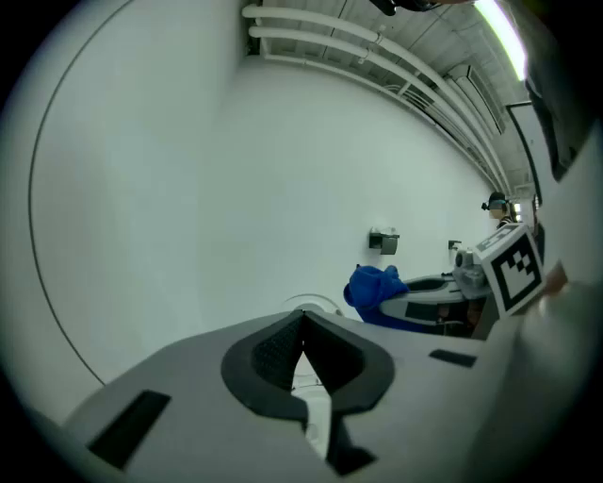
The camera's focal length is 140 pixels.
Distance of the surface at [382, 161] from the lens?
a. 86 cm
b. 43 cm
c. 61 cm
a
Distance of the surface at [270, 220] from the lens?
a. 230 cm
b. 130 cm
c. 73 cm
d. 408 cm
c
Distance of the surface at [344, 124] from the lens?
a. 40 cm
b. 20 cm
c. 79 cm
c
